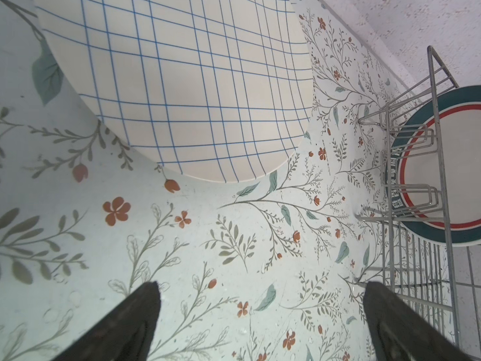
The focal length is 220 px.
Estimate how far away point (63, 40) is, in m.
0.137
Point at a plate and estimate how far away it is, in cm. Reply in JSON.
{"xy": [181, 52], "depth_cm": 18.4}
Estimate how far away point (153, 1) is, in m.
0.174
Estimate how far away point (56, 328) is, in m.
0.123
